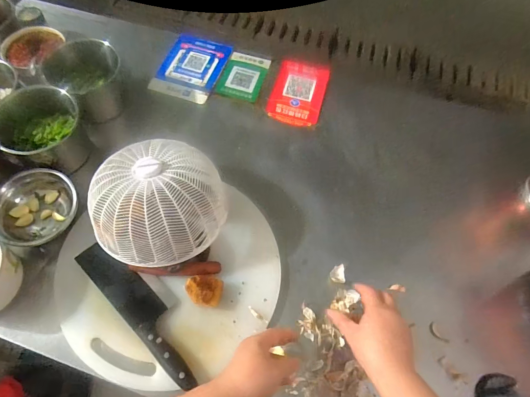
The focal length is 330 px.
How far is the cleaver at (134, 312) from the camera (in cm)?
55.0
